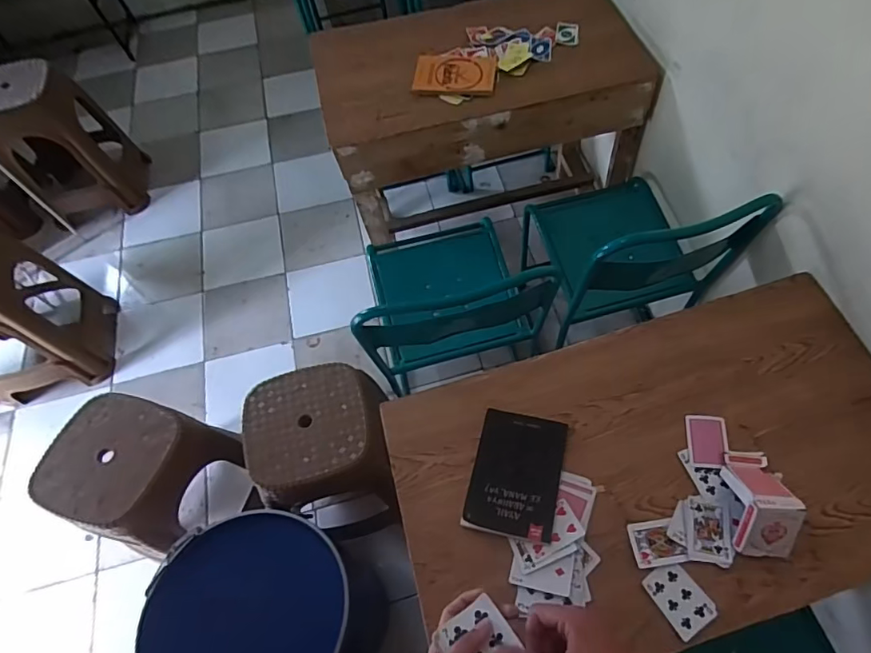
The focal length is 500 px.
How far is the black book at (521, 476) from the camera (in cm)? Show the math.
Edge pixels: (529, 416), (504, 536)
Real size ≈ 18.8 cm
Size in the image = sqrt((529 - 504)^2 + (536 - 416)^2) = 123 px
Distance from the camera = focal length * real size / size in the image = 500 * 18.8 / 123 = 76.4 cm
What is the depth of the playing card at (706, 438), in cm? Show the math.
Edge pixels: (706, 415), (706, 467)
Real size ≈ 8.2 cm
Size in the image = 467 - 415 = 52 px
Distance from the camera = focal length * real size / size in the image = 500 * 8.2 / 52 = 78.8 cm
